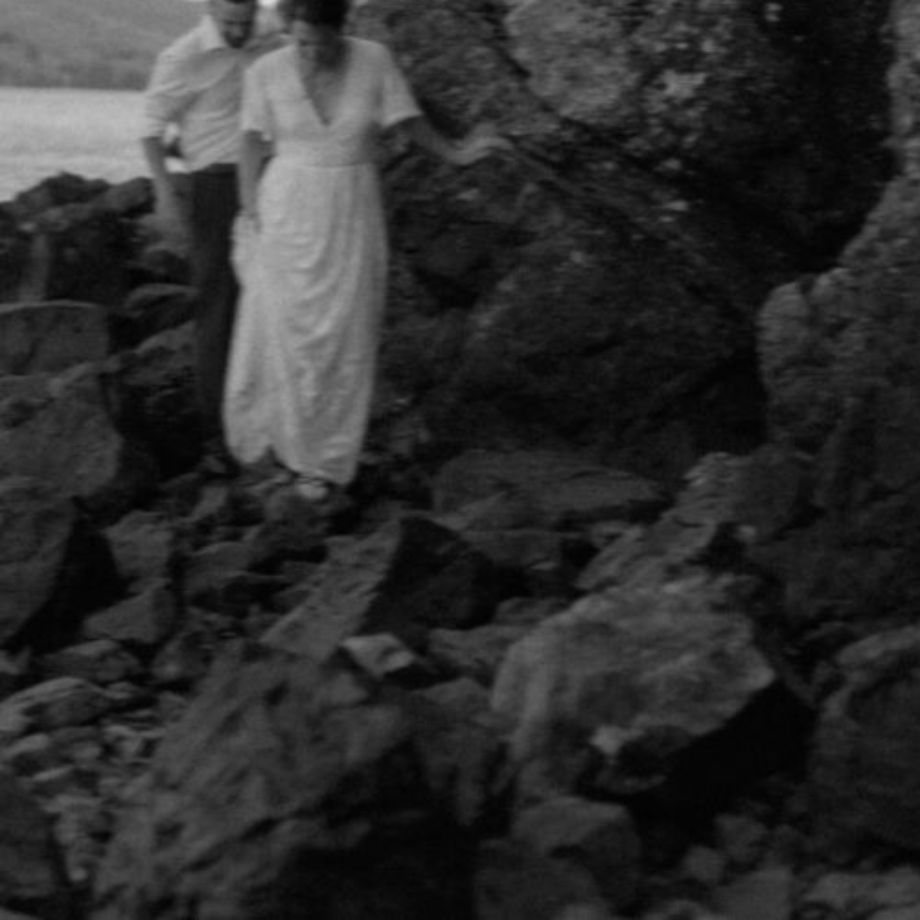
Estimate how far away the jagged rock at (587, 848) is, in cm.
701.6
